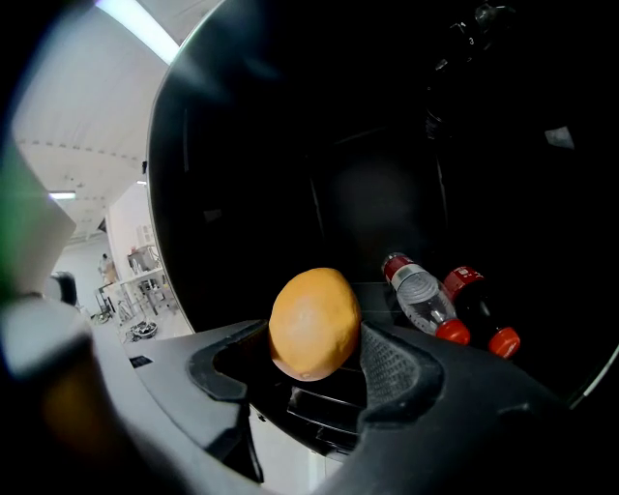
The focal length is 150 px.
- Estimate the camera's range to pixel (x=413, y=194).
1. 254 millimetres
2. 470 millimetres
- 1
- What's the camera depth reading for pixel (x=417, y=319)?
1. 246 millimetres
2. 409 millimetres
3. 148 millimetres
- 3
- Depth difference? pixel (x=406, y=306) vs. pixel (x=188, y=315).
1. 10 millimetres
2. 17 millimetres
3. 52 millimetres
4. 30 millimetres
- 3
- Figure out the depth difference between pixel (x=436, y=309) and the closer pixel (x=384, y=333)
1. 63 millimetres
2. 22 millimetres
3. 106 millimetres
4. 37 millimetres
- 1
- Pixel (x=316, y=364) is how far from the camera?
1. 16 millimetres
2. 34 millimetres
3. 8 millimetres
4. 72 millimetres
- 4
- Give me the direct distance from pixel (x=413, y=194) to pixel (x=384, y=333).
1. 154 millimetres
2. 296 millimetres
- 2
- What distance separates pixel (x=417, y=319) from pixel (x=436, y=309)?
1. 27 millimetres
2. 53 millimetres
- 1
- Please compute the straight-line distance between pixel (x=316, y=364) and pixel (x=406, y=306).
1. 101 millimetres
2. 254 millimetres
3. 160 millimetres
- 3
